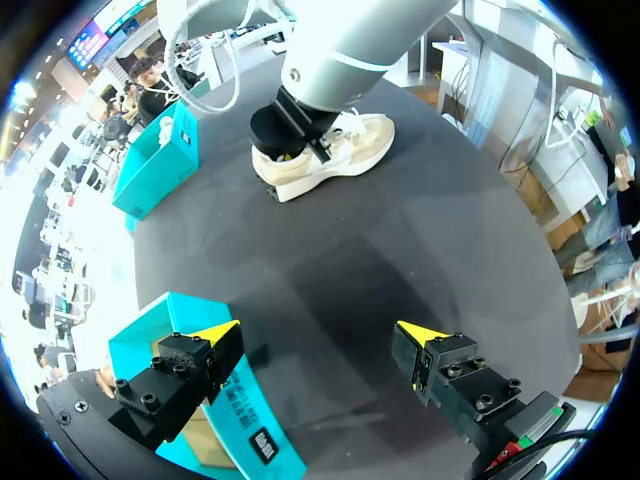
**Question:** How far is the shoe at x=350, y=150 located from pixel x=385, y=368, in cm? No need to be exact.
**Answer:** 37 cm

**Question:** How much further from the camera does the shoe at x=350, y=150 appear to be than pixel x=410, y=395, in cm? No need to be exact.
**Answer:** 10 cm

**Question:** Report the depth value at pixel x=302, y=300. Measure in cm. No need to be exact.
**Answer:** 34 cm

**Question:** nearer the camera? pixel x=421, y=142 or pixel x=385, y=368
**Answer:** pixel x=385, y=368

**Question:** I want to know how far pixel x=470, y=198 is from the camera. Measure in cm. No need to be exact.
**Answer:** 32 cm

